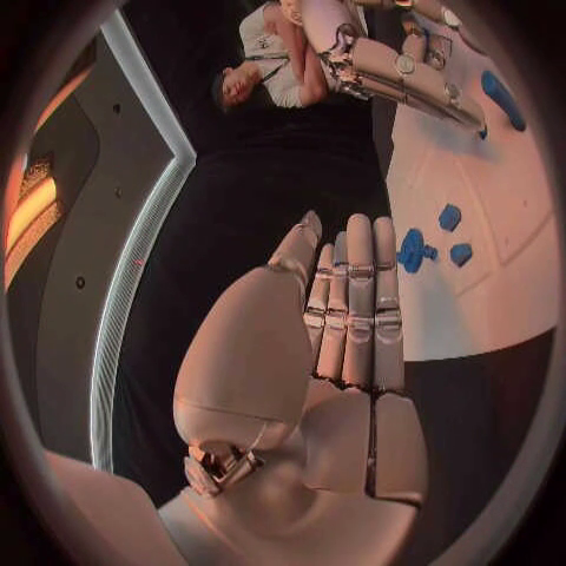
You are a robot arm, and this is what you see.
Q: Calculate the distance from the surface at (x=198, y=225) to the surface at (x=199, y=254). (in cm) Answer in a sentence.
A: In the real scene, the surface at (x=198, y=225) and the surface at (x=199, y=254) are separated by 24.8 centimeters, point to point.
Q: How far off is the surface at (x=164, y=265) from whoever took this picture (cm)? Answer in a sentence.
A: From the lens, the surface at (x=164, y=265) is about 111.9 centimeters away.
Q: By what amount is the surface at (x=315, y=143) deeper than the surface at (x=160, y=361) (cm)? Answer in a sentence.
A: The distance from the camera to the surface at (x=315, y=143) exceeds that to the surface at (x=160, y=361) by 27.8 centimeters.
Q: Is it the case that the surface at (x=261, y=195) lies farther from the camera than the surface at (x=278, y=146)? (Y/N)
A: N
Q: need distance the surface at (x=315, y=143) to the surface at (x=278, y=146)
(in cm) Answer in a sentence.
A: A straight line from the surface at (x=315, y=143) to the surface at (x=278, y=146) would be 33.4 centimeters long.
Q: What's the depth to the surface at (x=199, y=254) (cm)? Answer in a sentence.
A: Measured from the camera, the surface at (x=199, y=254) is 104.4 centimeters away.
